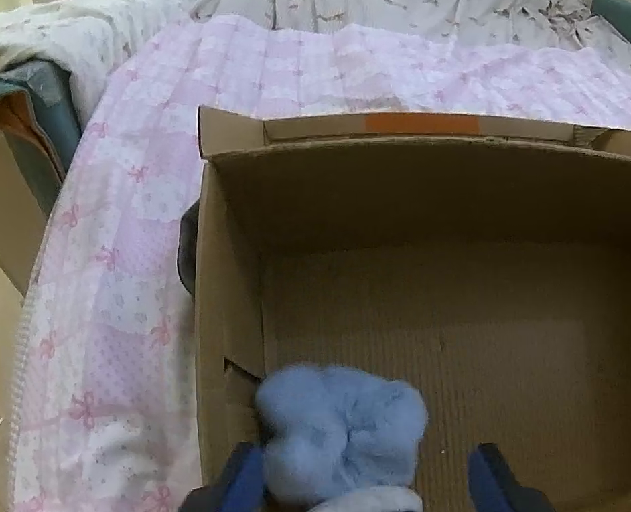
Out of the spot at pixel x=212, y=274 and the spot at pixel x=626, y=123, closest to the camera is the spot at pixel x=212, y=274.
The distance of the spot at pixel x=626, y=123 from the spot at pixel x=362, y=66 is about 43.8 centimetres.
The spot at pixel x=331, y=347 lies at roughly 24.0 centimetres from the camera.
The 3D distance between the spot at pixel x=523, y=56 and the spot at pixel x=331, y=347 comes to 82.6 centimetres.
Between the spot at pixel x=523, y=56 and the spot at pixel x=136, y=444, the one that comes first in depth is the spot at pixel x=136, y=444.
The estimated depth of the spot at pixel x=362, y=66 from the camera is 61.1 centimetres.
The depth of the spot at pixel x=43, y=214 is 47.9 centimetres.
